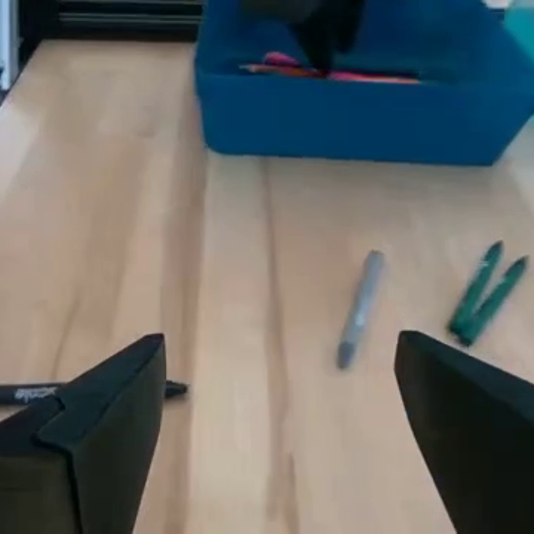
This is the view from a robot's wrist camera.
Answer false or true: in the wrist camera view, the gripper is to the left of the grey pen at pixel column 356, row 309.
true
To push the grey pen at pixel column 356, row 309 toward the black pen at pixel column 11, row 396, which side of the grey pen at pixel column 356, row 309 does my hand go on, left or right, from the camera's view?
right
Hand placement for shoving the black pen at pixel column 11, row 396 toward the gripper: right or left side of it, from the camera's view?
left
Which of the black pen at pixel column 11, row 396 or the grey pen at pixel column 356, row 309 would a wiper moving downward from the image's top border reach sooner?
the grey pen
